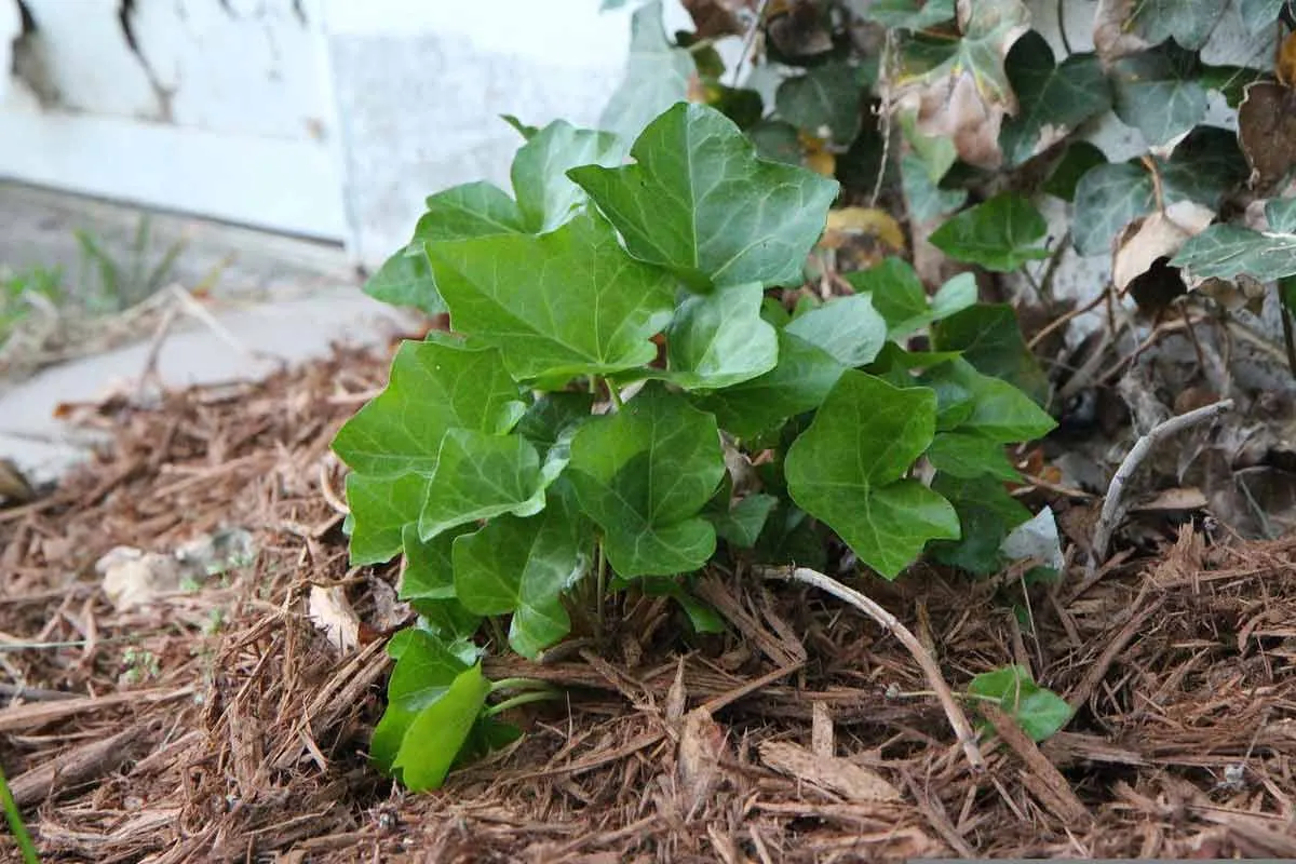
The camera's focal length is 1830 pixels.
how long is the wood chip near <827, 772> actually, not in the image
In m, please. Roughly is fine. 0.04 m.
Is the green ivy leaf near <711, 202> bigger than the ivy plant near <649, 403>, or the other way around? The ivy plant.
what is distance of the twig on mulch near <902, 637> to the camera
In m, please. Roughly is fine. 0.53 m.
